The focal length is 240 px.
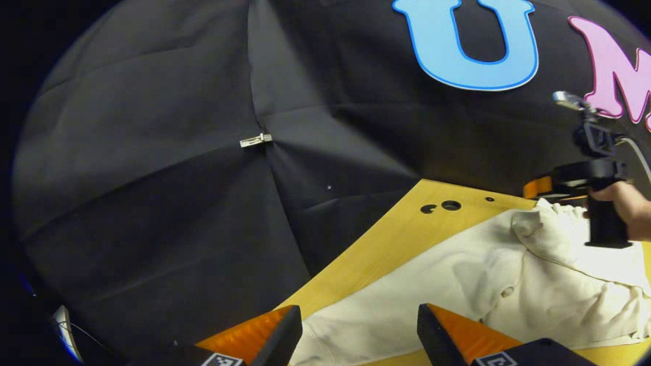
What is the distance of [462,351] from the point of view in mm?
63

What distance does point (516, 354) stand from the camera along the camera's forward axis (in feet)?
0.139

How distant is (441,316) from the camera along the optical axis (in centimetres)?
10.0

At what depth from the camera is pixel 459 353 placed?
0.062m

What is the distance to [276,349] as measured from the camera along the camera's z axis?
0.085m

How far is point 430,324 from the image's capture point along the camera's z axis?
9.6 centimetres

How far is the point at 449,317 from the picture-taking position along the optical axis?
3.85 inches

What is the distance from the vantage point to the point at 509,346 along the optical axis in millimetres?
55

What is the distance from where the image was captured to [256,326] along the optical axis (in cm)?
10.1
